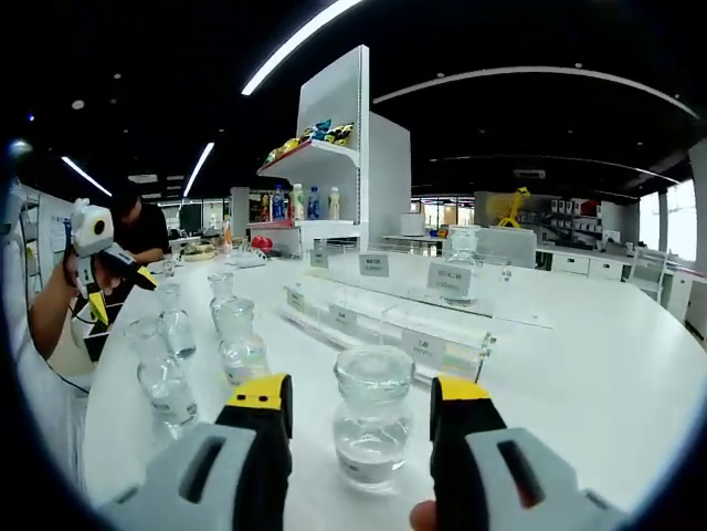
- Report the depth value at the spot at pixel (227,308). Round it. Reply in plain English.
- Estimated at 0.17m.
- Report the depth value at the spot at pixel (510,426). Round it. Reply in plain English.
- Estimated at 0.13m.
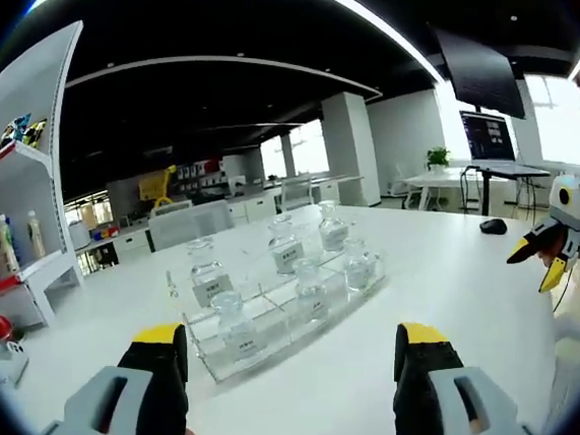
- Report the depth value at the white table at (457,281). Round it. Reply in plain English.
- Estimated at 0.29m.
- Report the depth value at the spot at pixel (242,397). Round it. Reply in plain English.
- Estimated at 0.17m.
